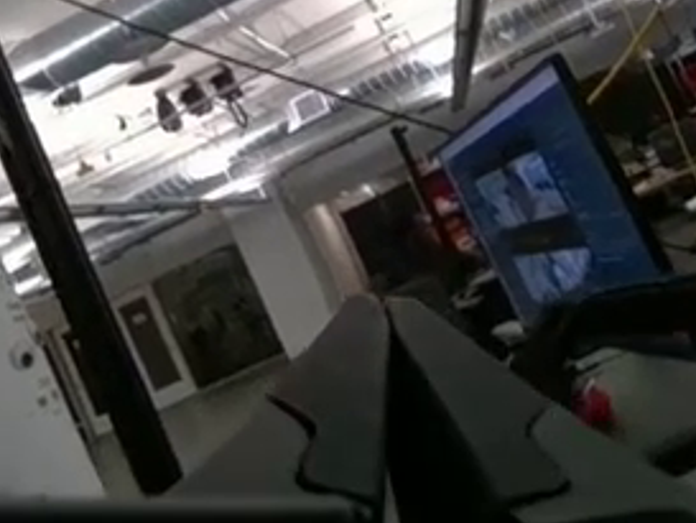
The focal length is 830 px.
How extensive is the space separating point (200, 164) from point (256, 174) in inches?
15.21

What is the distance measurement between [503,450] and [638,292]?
66.7 cm

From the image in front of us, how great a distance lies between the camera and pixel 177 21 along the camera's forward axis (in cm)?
380.9

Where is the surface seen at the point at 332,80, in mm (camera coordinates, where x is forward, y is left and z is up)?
(5538, 106, 1225)

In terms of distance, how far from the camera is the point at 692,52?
5.53 m

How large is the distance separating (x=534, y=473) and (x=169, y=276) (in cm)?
547.0

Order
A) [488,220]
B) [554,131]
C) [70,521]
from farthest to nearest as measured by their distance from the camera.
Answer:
[488,220], [554,131], [70,521]

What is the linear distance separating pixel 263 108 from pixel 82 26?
1.90 meters

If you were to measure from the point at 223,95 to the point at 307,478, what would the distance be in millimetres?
5460

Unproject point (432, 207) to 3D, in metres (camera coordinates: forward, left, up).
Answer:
(5.403, -0.539, 0.353)

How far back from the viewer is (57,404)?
177.90 inches

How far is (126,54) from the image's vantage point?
393.5 cm

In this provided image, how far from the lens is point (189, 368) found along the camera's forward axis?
529.2cm

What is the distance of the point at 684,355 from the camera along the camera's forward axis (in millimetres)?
1106

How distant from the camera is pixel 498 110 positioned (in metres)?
1.26

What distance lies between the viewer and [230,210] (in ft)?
18.06

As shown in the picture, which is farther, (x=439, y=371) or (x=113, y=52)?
(x=113, y=52)

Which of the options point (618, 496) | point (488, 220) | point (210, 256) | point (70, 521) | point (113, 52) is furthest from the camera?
point (210, 256)

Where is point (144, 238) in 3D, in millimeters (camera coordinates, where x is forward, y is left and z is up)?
(5499, 1365, 156)

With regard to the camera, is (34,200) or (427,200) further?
(427,200)

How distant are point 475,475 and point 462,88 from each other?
18.153ft

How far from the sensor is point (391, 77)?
5.52 meters

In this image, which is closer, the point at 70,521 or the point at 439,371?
the point at 70,521
